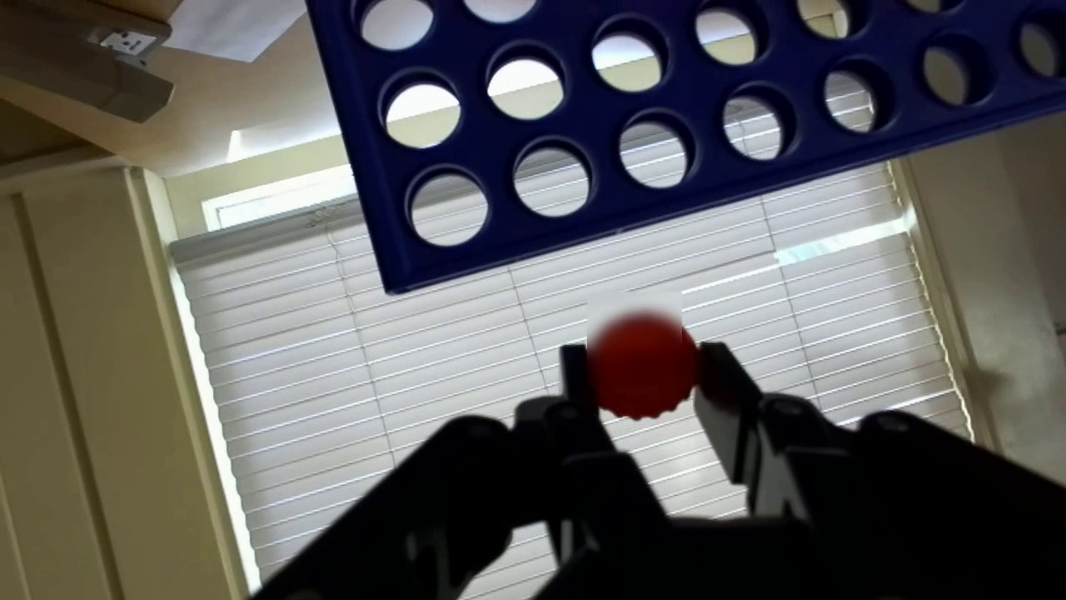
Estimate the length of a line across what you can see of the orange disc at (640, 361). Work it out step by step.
Actual span ~ 2.9 cm
Endpoints: (588, 366), (698, 357)
Span in the image = sqrt((698 - 588)**2 + (366 - 357)**2) = 110 px
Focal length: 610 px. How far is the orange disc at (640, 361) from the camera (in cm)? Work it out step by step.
Depth = focal length * actual span / span in the image = 610 * 2.9 / 110 = 16.1 cm
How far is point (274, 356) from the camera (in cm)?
70.5
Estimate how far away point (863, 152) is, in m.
0.197
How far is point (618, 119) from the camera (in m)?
0.194
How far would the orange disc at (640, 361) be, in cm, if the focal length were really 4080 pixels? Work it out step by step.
Depth = focal length * actual span / span in the image = 4080 * 2.9 / 110 = 107.6 cm
